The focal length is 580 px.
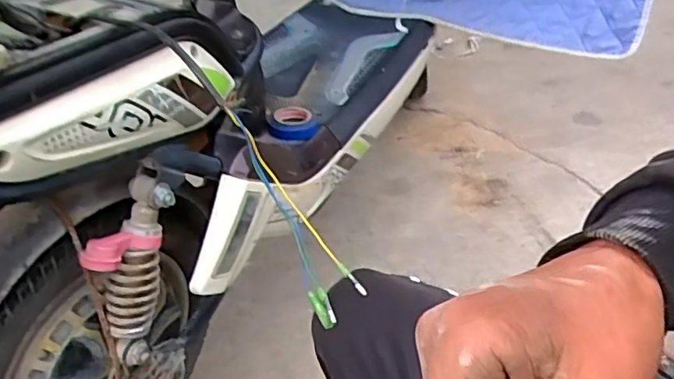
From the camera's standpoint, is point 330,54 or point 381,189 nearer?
point 330,54

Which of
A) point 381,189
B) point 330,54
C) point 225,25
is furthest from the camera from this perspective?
point 381,189

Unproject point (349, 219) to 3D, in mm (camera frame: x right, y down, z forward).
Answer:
(23, 57, 1096)

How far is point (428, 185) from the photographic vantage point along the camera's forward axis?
3.784 feet

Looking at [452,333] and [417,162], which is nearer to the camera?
[452,333]

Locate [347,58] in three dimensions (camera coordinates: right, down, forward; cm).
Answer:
(1.6, -20.5, 89.8)

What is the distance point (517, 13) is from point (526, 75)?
0.44 metres

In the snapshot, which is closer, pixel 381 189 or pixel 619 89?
pixel 381 189

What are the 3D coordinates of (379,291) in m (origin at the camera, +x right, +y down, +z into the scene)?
(0.040, 0.096, 0.543)

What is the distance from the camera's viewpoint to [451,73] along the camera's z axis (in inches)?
57.36

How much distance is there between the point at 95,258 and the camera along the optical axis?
0.49m

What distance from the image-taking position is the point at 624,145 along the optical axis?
119.8 centimetres

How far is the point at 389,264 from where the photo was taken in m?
1.02

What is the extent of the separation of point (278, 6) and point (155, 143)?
2.439 feet

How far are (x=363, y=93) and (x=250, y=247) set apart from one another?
12.53 inches

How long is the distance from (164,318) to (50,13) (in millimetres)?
355

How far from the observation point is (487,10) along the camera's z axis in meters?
1.01

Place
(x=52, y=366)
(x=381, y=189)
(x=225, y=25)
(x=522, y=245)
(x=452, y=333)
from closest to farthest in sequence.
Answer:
(x=452, y=333) < (x=52, y=366) < (x=225, y=25) < (x=522, y=245) < (x=381, y=189)

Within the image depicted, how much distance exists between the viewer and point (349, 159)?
0.82 metres

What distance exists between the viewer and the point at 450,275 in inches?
38.86

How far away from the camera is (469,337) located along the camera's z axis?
0.20m

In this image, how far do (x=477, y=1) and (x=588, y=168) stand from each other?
1.386 ft

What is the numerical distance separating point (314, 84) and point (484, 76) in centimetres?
71.5
